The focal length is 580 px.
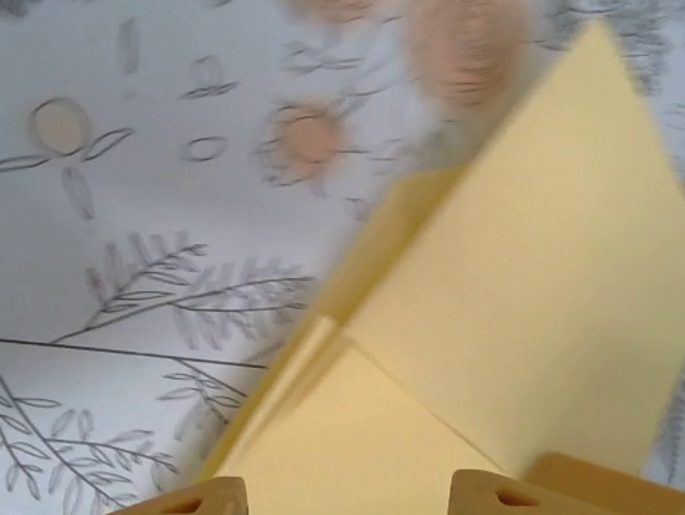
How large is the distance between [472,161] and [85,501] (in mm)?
123

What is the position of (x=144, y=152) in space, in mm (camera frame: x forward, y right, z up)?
(108, -37, 19)

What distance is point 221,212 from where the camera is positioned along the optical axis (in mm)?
119

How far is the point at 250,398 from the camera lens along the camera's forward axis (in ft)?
0.434

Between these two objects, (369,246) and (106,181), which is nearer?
(106,181)

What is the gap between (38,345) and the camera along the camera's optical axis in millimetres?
104

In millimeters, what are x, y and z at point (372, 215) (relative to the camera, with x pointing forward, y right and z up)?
(141, 7, 10)

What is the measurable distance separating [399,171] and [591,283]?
0.069 meters

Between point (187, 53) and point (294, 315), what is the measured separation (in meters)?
0.060

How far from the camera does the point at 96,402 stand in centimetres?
11.3

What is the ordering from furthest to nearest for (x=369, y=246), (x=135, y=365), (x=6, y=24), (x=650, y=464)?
(x=650, y=464)
(x=369, y=246)
(x=135, y=365)
(x=6, y=24)

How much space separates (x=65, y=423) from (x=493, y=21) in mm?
136

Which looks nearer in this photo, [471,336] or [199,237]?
[199,237]

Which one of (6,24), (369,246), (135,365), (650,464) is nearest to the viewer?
(6,24)

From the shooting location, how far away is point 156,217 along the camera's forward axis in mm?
112

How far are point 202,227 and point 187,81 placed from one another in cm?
2.8

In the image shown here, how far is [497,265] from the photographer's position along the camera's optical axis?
15.1 cm

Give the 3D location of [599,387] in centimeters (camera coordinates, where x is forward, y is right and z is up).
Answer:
(17.2, 7.7, -3.9)

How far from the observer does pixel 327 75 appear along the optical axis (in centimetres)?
12.6

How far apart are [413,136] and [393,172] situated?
1.0 centimetres

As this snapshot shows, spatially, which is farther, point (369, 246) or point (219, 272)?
point (369, 246)

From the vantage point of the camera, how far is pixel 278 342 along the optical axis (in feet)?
0.440

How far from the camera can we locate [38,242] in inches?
3.97
